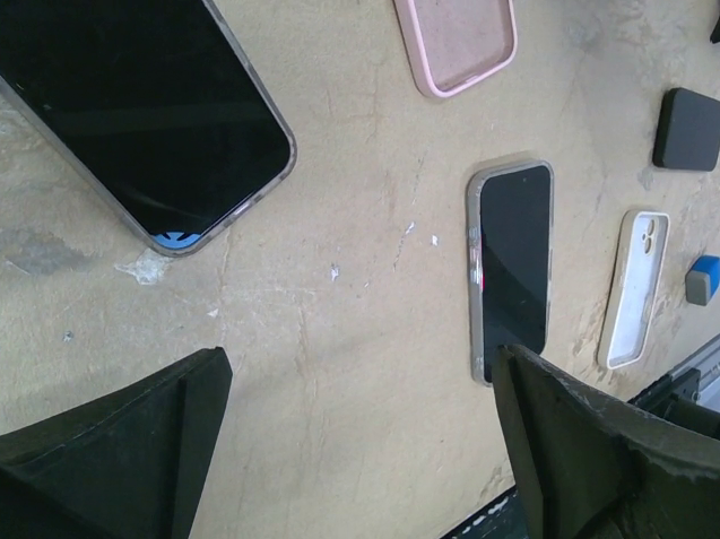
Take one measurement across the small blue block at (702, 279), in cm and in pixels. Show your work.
Actual span ≈ 5.9 cm
Edge pixels: (698, 304), (707, 256)
Span in pixels = √((707 - 698)² + (304 - 256)²) = 49 px
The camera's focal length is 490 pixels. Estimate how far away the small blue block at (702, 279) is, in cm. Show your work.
Depth = focal length · actual span / span in pixels = 490 · 5.9 / 49 = 59.0 cm
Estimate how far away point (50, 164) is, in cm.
16.5
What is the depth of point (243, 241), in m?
0.215
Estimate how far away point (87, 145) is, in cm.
16.3
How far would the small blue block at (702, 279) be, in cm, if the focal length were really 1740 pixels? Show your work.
Depth = focal length · actual span / span in pixels = 1740 · 5.9 / 49 = 209.5 cm
